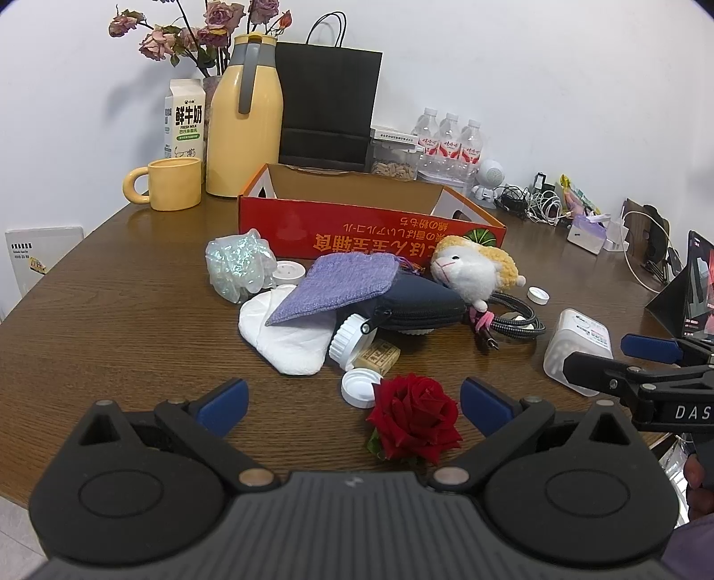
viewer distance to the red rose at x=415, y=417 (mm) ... 172
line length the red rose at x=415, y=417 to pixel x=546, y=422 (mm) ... 102
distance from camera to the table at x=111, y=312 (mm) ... 246
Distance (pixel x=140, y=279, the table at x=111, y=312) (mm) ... 64
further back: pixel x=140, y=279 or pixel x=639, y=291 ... pixel x=639, y=291
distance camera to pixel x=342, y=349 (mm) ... 218
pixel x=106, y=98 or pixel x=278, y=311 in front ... pixel x=278, y=311
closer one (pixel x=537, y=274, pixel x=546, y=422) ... pixel x=546, y=422
